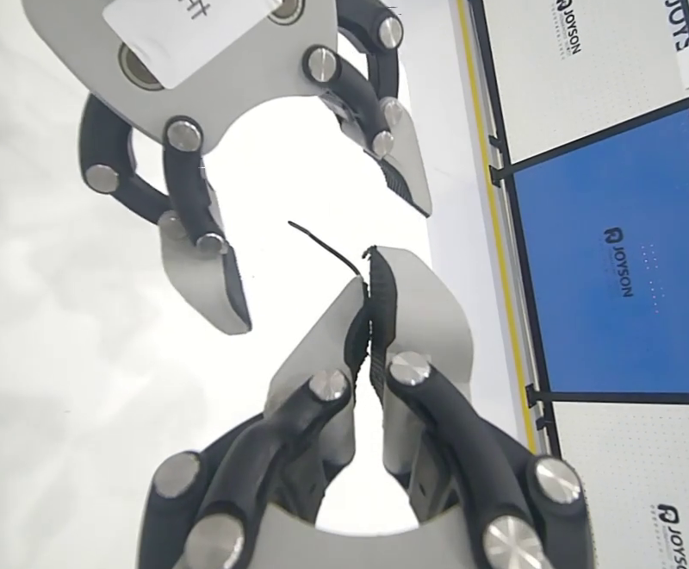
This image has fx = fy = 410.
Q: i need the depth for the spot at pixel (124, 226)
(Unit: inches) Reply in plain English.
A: Along the camera's viewing axis, the spot at pixel (124, 226) is 11 inches out.
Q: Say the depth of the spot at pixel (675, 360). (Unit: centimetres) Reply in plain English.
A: The estimated depth of the spot at pixel (675, 360) from the camera is 163 centimetres.
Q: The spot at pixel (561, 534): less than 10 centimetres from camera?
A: yes
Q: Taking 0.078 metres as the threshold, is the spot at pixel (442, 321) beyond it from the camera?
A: yes
